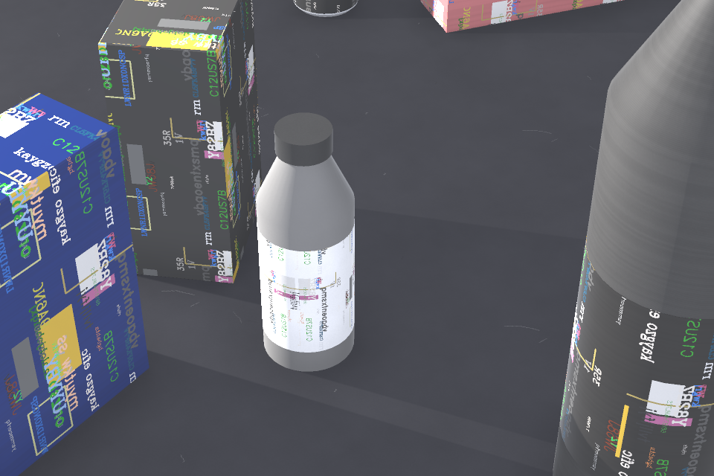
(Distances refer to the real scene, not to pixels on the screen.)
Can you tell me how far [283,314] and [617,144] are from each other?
253 mm

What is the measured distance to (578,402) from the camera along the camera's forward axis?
61.9 centimetres

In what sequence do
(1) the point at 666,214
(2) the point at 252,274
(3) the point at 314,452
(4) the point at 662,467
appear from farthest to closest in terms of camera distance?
1. (2) the point at 252,274
2. (3) the point at 314,452
3. (4) the point at 662,467
4. (1) the point at 666,214

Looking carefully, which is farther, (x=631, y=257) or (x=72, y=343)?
(x=72, y=343)

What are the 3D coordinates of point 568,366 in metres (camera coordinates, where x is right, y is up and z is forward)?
(0.102, -0.062, 0.631)

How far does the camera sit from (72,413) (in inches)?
27.52

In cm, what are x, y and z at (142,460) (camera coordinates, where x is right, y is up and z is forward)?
(-11.3, -11.7, 69.0)

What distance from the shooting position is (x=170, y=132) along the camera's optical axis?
0.736 m

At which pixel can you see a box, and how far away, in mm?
[185,132], 735 mm

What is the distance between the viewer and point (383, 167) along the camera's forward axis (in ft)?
2.943

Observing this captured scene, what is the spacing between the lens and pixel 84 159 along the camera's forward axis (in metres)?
0.630

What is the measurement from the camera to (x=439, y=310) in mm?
783

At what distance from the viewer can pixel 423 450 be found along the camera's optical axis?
27.42 inches

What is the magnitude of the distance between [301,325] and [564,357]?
6.07 inches

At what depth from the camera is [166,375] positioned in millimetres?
740

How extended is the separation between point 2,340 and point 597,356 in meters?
0.282

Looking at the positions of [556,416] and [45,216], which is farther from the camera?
[556,416]

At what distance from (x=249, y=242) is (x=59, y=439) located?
193 millimetres
